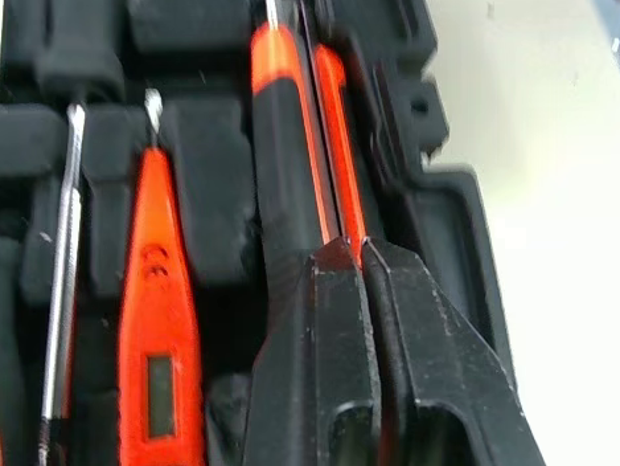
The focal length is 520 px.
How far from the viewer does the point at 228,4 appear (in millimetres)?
150

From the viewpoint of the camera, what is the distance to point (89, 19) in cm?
14.0

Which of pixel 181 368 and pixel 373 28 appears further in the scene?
pixel 373 28

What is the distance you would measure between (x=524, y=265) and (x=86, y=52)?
0.134m

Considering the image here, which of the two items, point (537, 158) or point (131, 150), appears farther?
point (537, 158)

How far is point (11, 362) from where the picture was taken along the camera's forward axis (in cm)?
10.9

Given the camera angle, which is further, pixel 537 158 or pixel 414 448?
pixel 537 158

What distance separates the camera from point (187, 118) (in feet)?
0.437

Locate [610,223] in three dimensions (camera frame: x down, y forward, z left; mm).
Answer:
(-3, 158, -92)

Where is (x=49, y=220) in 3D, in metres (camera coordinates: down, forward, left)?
(-0.003, 0.122, 0.061)

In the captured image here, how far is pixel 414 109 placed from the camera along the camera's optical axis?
139mm

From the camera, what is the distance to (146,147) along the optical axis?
0.131 metres

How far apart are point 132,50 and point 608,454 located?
16.7 cm

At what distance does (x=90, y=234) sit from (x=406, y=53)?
3.77 inches

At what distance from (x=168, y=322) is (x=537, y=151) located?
124 millimetres

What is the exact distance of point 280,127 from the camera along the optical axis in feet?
0.427

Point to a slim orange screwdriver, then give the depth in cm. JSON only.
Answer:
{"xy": [157, 348], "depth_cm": 11.1}

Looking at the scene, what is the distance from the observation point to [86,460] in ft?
0.354
